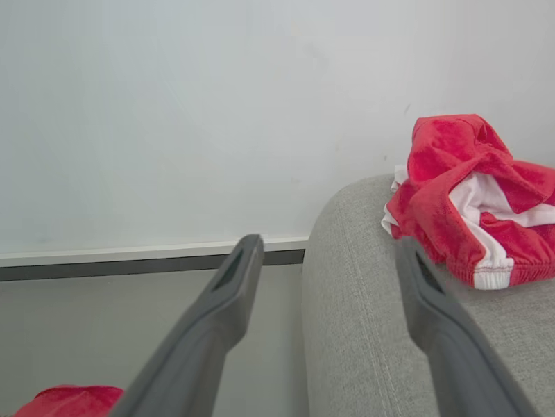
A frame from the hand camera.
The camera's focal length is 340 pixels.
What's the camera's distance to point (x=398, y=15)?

0.494 metres

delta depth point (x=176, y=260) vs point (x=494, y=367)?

0.680 metres

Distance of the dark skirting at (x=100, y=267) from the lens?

0.753 metres

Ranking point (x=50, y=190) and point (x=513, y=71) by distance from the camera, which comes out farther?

Point (x=50, y=190)

